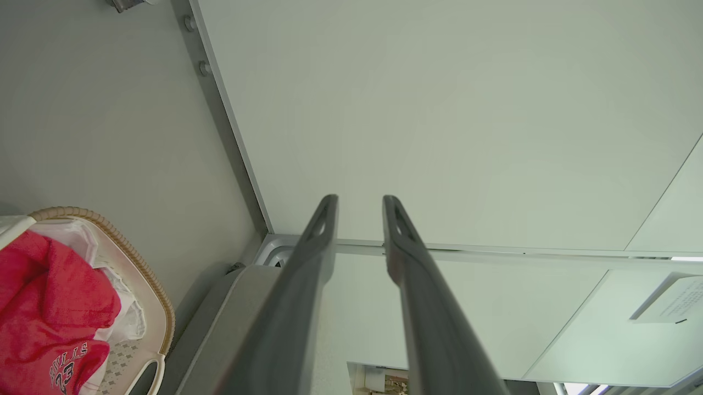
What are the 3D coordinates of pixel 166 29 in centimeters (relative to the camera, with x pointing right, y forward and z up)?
(-45.2, 61.5, 43.2)

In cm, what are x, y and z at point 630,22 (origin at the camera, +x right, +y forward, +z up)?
(53.7, 46.7, 35.7)

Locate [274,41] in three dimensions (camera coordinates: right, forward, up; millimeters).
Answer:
(-184, 621, 396)

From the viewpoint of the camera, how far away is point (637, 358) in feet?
3.50

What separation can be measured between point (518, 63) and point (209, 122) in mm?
823

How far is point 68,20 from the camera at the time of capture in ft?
1.34

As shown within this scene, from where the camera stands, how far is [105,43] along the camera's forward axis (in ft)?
1.55

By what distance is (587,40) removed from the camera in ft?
1.66

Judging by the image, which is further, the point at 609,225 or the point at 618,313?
the point at 618,313

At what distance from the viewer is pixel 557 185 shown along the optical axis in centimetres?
70.3

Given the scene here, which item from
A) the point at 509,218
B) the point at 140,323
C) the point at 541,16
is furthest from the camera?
the point at 509,218

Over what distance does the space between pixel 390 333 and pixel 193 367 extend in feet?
3.36

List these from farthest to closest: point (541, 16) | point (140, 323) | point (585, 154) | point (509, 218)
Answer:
point (509, 218), point (585, 154), point (541, 16), point (140, 323)

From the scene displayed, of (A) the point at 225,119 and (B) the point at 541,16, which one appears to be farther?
(A) the point at 225,119

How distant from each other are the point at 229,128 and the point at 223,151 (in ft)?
0.30

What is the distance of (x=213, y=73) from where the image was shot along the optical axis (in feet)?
2.24

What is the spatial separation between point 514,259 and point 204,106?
1.06m

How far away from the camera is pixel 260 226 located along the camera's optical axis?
1.09 metres

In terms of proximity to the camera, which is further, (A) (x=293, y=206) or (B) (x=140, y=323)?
(A) (x=293, y=206)

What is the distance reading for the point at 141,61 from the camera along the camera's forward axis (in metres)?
0.55

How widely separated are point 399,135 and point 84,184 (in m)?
0.68

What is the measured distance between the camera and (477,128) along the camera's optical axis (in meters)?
0.68

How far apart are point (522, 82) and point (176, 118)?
0.83 meters
